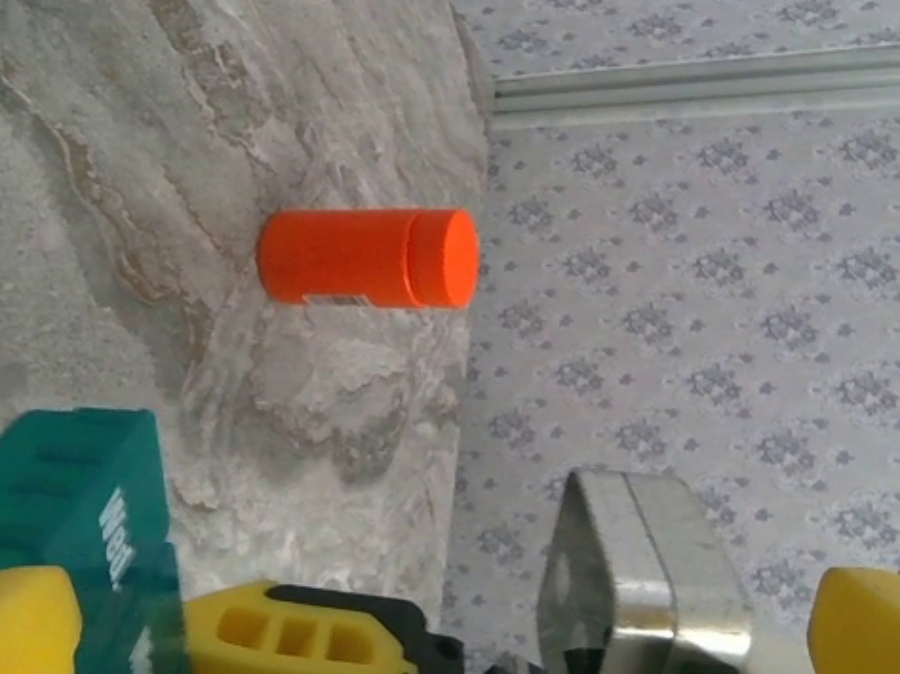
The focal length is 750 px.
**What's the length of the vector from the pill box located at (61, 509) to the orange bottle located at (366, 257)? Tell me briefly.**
Roughly 287 millimetres.

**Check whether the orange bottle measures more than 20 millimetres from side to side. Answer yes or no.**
Yes

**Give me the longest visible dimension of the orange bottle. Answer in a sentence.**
I'd say 120 millimetres.

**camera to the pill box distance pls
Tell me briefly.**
About 100 millimetres from the camera.

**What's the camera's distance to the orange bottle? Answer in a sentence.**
The orange bottle sits about 380 millimetres away.

